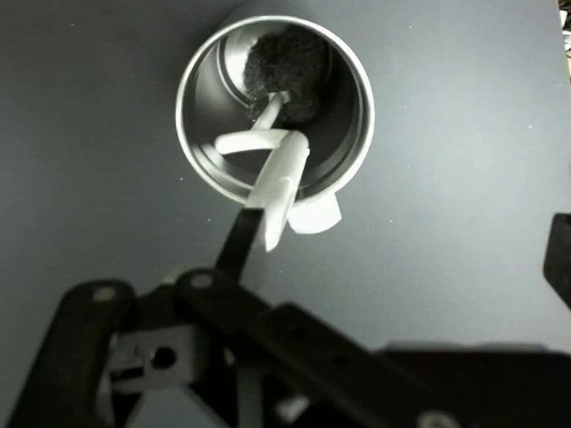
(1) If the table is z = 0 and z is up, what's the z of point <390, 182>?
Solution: About 0.0 cm
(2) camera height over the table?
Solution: About 45.5 cm
